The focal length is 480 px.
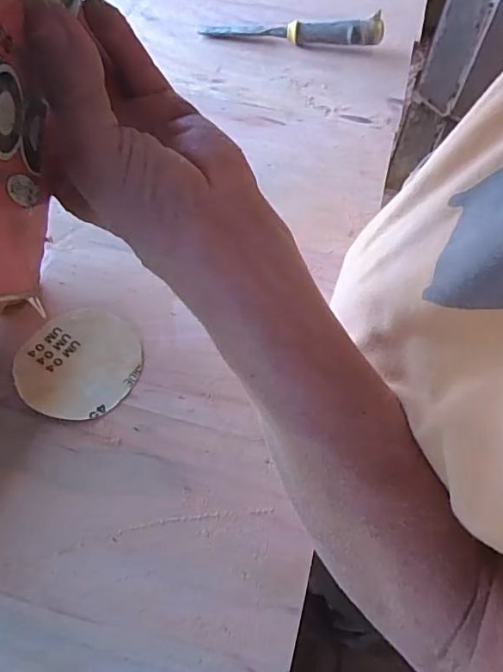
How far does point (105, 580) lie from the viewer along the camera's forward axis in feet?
1.120

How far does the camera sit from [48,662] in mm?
317

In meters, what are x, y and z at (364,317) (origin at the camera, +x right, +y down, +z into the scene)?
(0.068, -0.011, 0.289)

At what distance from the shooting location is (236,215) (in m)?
0.232

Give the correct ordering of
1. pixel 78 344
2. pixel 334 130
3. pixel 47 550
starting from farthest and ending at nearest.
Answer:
pixel 334 130
pixel 78 344
pixel 47 550

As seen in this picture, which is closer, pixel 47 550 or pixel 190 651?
pixel 190 651

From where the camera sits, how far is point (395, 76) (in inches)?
25.53

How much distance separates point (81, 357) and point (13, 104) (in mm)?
262

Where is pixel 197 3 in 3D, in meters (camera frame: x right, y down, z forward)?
(-0.082, -0.504, 0.734)

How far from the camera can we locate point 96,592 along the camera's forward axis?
338 millimetres

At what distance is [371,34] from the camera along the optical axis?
0.644 metres

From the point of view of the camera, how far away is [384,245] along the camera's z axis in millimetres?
293

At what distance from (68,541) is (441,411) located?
0.937 feet

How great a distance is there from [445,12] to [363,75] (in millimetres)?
870

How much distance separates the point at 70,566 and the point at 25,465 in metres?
0.089

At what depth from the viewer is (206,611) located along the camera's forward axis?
0.333 m

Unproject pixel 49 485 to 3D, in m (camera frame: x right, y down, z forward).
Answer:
(-0.160, 0.118, 0.378)

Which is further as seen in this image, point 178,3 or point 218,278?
point 178,3

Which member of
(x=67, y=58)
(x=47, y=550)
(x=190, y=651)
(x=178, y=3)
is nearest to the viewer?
(x=67, y=58)

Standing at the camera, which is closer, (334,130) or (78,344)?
(78,344)

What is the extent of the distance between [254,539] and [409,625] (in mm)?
152

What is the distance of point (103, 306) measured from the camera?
459 millimetres

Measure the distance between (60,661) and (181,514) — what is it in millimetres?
119
